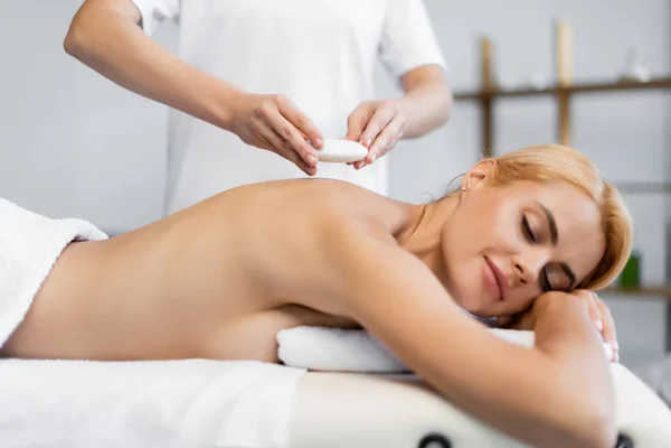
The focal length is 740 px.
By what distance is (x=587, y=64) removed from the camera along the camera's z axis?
365 cm

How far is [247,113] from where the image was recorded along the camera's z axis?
122 cm

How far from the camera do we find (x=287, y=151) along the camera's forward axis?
1.18m

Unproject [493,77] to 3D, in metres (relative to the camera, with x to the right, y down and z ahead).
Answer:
(0.81, -0.75, 3.78)

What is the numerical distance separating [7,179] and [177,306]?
219cm

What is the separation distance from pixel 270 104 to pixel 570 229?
0.51 meters

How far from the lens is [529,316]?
45.6 inches

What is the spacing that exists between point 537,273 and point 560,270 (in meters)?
0.08

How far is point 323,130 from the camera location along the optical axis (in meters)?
1.66

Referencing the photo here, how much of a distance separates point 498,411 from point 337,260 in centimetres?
28

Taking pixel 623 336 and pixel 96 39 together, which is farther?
pixel 623 336

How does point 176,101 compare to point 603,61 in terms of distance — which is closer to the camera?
point 176,101

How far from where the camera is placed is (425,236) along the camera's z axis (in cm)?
123

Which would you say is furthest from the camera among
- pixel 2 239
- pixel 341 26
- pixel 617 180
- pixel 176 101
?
pixel 617 180

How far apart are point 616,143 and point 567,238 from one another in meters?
2.65

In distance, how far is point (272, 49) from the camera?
5.29 feet

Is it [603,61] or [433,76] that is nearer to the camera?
[433,76]

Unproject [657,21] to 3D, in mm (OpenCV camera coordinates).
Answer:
(1546, -971, 3543)

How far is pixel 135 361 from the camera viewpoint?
41.9 inches

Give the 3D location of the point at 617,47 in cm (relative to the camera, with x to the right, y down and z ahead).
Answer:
(138, -86, 360)

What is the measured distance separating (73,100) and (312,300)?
2572 millimetres

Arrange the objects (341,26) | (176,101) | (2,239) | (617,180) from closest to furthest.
(2,239) < (176,101) < (341,26) < (617,180)

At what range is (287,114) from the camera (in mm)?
1166
